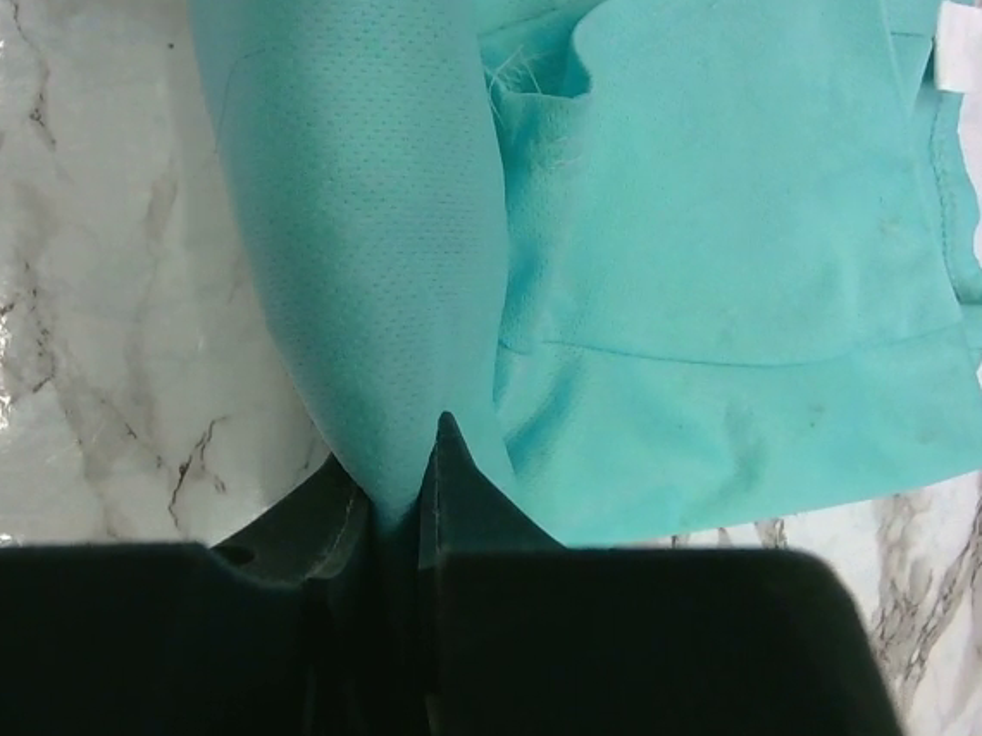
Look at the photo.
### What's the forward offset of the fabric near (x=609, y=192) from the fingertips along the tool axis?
6.4 centimeters

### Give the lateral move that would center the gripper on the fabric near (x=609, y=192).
5.3 centimeters to the right

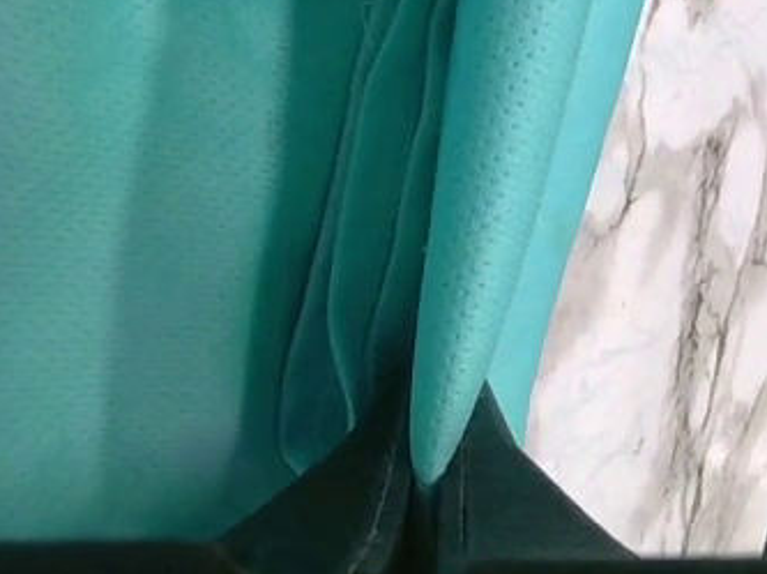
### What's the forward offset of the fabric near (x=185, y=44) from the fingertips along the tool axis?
1.6 centimeters

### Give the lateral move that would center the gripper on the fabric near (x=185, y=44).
3.2 centimeters to the left

